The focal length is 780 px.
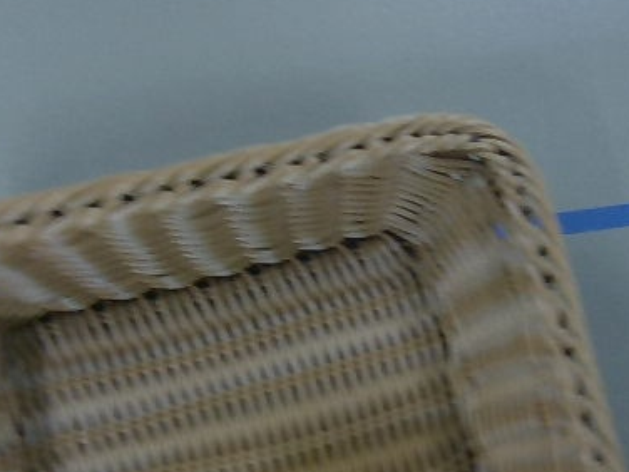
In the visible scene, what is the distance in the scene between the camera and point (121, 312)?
31.6 centimetres

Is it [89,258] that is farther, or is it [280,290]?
[280,290]

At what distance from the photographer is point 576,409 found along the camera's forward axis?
25.9cm

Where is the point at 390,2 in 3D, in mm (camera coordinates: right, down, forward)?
(34, -106, 349)

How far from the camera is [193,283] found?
1.046 ft

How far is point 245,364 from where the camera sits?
1.027 feet

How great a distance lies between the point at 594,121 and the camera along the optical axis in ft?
1.13

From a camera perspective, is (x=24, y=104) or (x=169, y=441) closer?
(x=169, y=441)

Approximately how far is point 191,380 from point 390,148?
0.405 ft

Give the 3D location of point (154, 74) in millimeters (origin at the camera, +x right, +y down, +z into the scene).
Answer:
(-69, -70, 342)

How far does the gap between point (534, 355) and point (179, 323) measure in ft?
0.46

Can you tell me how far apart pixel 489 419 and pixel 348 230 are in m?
0.09

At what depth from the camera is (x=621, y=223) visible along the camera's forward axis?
33.8 cm

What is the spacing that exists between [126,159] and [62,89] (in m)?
0.04

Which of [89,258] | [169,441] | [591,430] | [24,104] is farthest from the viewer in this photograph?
[24,104]

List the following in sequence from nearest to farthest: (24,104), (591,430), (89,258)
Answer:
1. (591,430)
2. (89,258)
3. (24,104)

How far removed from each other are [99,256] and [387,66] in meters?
0.15

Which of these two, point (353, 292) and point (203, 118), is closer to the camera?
point (353, 292)

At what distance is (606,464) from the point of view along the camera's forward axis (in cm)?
25.9

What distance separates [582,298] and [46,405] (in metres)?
0.23

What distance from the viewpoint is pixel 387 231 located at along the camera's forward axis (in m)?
0.32

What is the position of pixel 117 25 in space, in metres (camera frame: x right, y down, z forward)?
(-0.086, -0.092, 0.345)

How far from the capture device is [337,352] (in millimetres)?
314
